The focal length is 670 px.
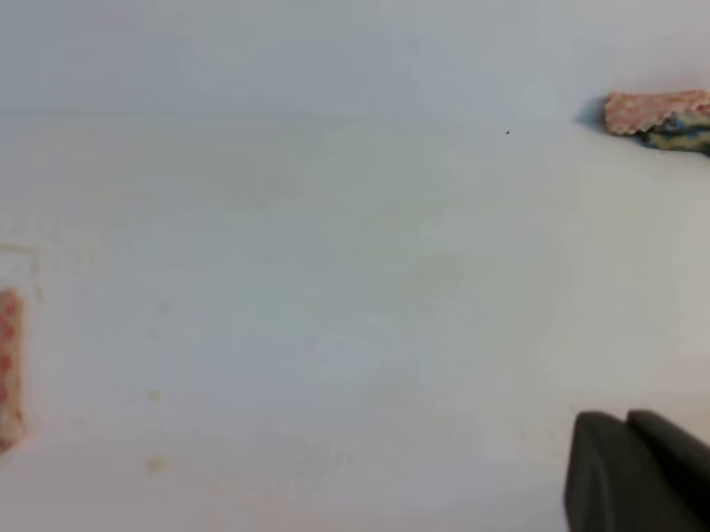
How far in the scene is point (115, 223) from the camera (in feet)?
1.458

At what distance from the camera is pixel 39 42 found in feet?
1.698

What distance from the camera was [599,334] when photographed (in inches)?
16.25

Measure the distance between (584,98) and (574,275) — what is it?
22.9 cm

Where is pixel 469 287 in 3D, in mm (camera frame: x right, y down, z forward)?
(82, 1, 435)

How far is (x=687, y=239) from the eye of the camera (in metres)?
0.512

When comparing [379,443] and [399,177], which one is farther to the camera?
[399,177]

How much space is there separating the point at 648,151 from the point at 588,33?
0.409 ft

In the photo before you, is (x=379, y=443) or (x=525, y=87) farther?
(x=525, y=87)

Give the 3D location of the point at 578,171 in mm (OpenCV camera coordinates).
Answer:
(202, -98, 581)

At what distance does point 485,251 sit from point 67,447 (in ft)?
0.964

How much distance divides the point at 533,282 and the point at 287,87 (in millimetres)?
265

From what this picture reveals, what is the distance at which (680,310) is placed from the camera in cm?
44.1

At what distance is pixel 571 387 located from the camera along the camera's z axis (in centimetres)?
37.4

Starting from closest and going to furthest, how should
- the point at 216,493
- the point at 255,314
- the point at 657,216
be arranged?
the point at 216,493 < the point at 255,314 < the point at 657,216

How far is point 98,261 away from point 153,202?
7.5cm

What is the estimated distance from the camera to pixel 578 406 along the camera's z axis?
363 mm

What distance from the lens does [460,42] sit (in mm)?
559

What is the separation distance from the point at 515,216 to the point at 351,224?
0.130 m

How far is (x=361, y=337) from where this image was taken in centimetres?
38.5

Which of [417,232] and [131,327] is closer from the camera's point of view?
[131,327]

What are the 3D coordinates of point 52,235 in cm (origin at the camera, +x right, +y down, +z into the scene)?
(-18.2, -3.2, 42.7)

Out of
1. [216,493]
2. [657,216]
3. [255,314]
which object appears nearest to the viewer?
[216,493]
